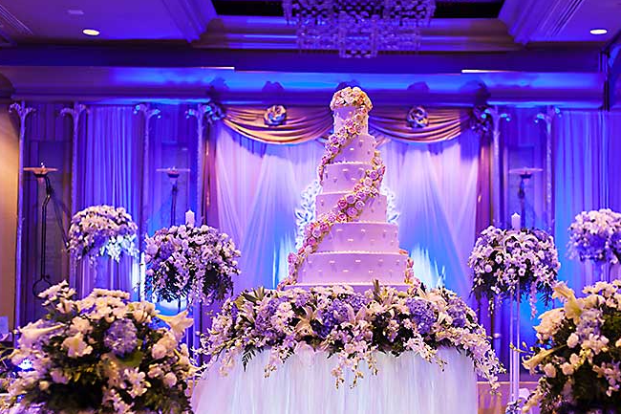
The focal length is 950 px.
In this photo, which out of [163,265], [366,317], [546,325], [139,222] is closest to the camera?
[546,325]

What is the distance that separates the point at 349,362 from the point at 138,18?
6.48 metres

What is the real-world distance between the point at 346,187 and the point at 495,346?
177 inches

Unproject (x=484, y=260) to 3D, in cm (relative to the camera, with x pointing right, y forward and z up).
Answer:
(172, 930, -53)

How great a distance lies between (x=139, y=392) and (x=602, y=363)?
163 centimetres

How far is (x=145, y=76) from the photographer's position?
1202cm

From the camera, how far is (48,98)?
40.0ft

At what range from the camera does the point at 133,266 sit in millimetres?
11951

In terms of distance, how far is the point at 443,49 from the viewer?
40.9ft

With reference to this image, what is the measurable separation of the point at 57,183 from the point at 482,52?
5.74 meters

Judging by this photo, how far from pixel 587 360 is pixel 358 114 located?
4.94 meters

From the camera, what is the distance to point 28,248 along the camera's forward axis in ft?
39.7

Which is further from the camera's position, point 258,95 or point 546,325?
point 258,95

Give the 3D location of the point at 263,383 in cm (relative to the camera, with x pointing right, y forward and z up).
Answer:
(-33, 669, -125)

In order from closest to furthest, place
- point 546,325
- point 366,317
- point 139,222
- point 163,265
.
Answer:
1. point 546,325
2. point 366,317
3. point 163,265
4. point 139,222

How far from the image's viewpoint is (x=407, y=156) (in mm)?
12412

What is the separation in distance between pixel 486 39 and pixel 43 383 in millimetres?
10094

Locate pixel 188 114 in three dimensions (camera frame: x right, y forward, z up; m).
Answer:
(-1.54, 12.19, 1.17)

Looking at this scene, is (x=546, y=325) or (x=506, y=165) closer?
(x=546, y=325)

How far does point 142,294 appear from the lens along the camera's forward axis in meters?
11.9

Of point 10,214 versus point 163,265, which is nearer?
point 163,265

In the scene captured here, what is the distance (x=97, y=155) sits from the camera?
12207 mm

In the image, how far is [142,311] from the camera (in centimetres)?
341
